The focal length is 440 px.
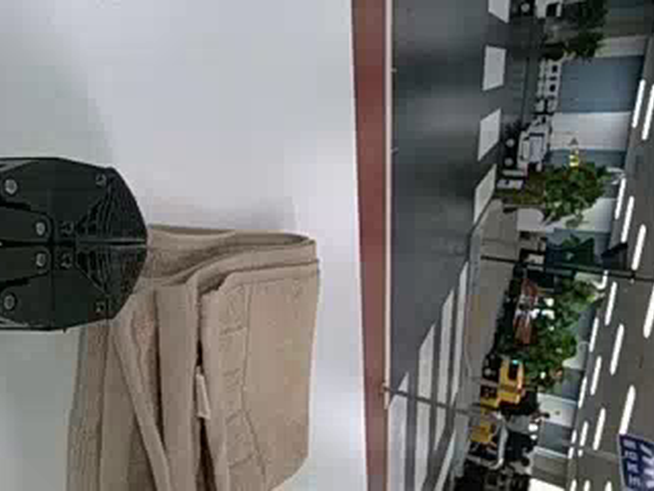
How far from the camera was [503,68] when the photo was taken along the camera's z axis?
727.0cm

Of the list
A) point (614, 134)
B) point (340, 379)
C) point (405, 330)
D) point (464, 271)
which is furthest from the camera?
point (614, 134)

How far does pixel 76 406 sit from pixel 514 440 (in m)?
9.007

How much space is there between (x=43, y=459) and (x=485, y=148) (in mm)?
7002

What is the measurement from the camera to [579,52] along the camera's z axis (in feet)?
37.707

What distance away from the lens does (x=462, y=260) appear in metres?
5.946

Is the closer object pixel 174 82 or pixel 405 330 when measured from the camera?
pixel 174 82

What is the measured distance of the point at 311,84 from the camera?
0.396 metres

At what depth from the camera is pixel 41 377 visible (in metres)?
0.206

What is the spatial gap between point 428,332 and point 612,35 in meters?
10.610

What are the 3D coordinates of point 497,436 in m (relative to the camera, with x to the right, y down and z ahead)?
(2.943, 3.320, 7.905)

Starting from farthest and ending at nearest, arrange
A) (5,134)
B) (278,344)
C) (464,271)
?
(464,271) > (278,344) > (5,134)

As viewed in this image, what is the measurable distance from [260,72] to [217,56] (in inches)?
1.93

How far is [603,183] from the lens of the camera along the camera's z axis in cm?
878.4

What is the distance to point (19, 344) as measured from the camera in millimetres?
194

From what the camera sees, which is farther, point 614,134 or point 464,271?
point 614,134

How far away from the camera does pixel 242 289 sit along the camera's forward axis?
0.918ft

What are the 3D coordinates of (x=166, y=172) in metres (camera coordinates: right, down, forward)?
(-0.097, -0.044, 0.260)

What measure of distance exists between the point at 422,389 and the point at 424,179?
2224 mm

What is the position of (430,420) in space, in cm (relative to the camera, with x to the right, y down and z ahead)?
(116.1, 198.7, 512.9)

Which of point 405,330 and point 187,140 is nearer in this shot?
point 187,140

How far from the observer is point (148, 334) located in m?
0.235

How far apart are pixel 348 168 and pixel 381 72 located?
246.8cm
